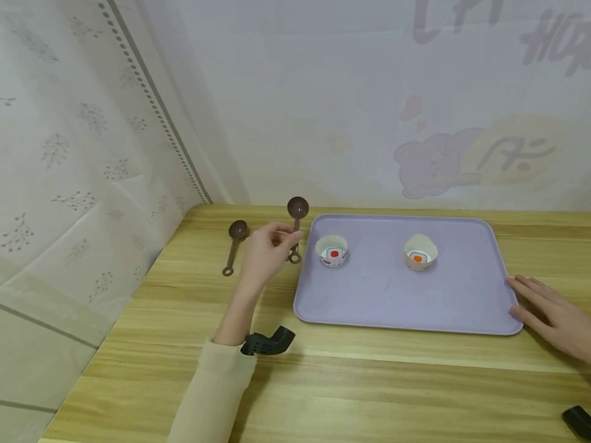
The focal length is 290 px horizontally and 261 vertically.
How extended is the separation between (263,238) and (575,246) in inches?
23.40

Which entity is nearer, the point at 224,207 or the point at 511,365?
the point at 511,365

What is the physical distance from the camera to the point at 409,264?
518 mm

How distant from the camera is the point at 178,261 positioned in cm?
62.3

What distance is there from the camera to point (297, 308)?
19.87 inches

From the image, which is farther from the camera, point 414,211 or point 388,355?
point 414,211

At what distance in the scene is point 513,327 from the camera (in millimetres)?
412

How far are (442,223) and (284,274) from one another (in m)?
0.353

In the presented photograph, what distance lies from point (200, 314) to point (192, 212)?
0.285 m

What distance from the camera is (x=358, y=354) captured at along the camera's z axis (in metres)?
0.434

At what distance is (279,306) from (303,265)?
96mm

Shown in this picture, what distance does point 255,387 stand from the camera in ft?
1.450

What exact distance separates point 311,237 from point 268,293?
0.495 ft

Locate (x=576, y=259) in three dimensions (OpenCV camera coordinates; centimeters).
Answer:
(52.7, 8.1, 46.7)

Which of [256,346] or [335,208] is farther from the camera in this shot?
[335,208]

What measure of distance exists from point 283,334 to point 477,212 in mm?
510

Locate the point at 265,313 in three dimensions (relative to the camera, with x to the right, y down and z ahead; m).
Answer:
(-0.050, 0.177, 0.510)

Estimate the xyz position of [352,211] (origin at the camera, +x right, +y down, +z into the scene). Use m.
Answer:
(0.132, -0.027, 0.648)

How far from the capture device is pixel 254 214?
0.680m

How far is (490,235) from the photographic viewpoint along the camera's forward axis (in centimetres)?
52.9

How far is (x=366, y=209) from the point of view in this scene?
64.8 cm

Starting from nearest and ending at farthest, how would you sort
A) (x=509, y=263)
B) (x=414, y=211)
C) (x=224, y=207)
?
(x=509, y=263), (x=414, y=211), (x=224, y=207)

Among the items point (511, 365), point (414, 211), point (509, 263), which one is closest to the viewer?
point (511, 365)
